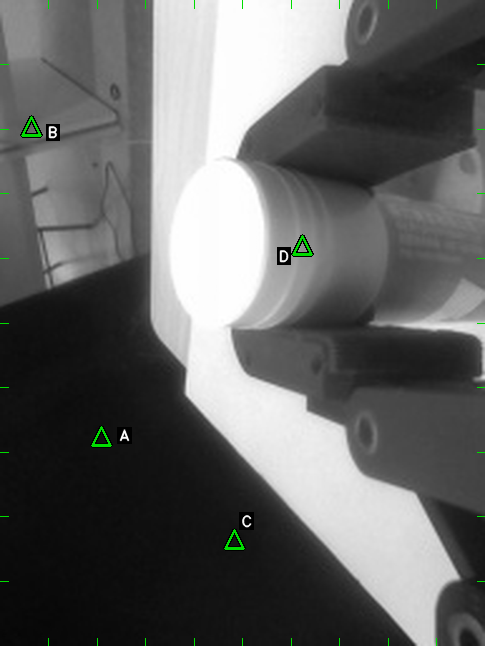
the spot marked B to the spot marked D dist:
1747 mm.
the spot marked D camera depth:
80 mm.
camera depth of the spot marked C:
1088 mm.
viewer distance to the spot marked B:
1602 mm.
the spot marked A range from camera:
1194 mm.
